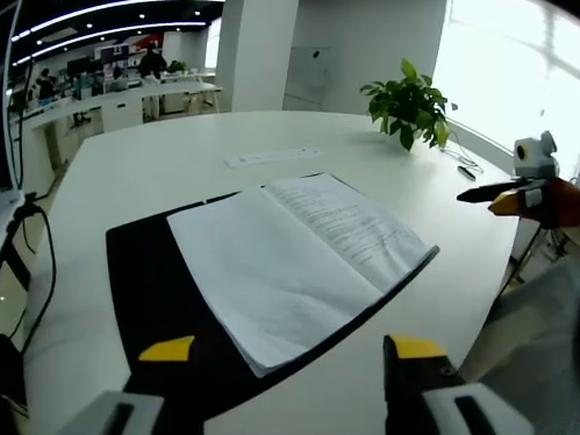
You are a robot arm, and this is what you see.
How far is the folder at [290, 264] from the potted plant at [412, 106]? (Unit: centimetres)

83.5

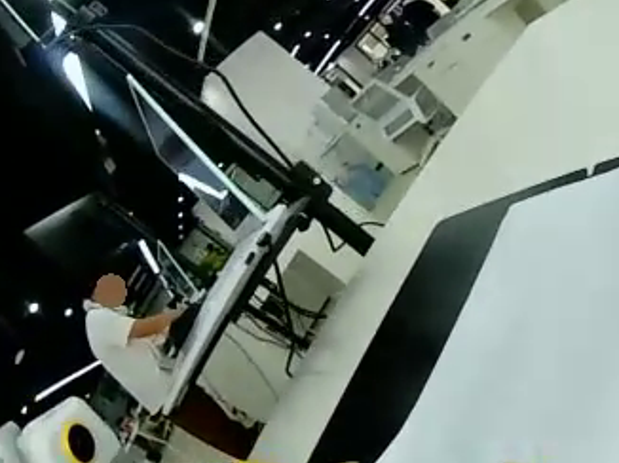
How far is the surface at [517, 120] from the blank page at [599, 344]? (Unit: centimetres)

35.2

